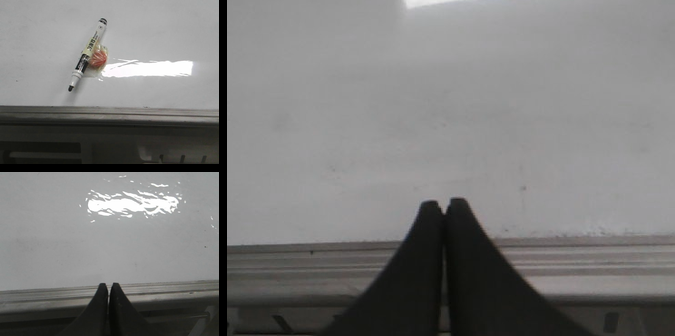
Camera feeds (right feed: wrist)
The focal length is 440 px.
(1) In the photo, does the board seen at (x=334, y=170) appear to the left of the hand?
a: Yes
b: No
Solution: a
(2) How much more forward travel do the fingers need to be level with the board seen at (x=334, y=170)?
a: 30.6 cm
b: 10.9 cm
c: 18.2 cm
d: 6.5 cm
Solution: d
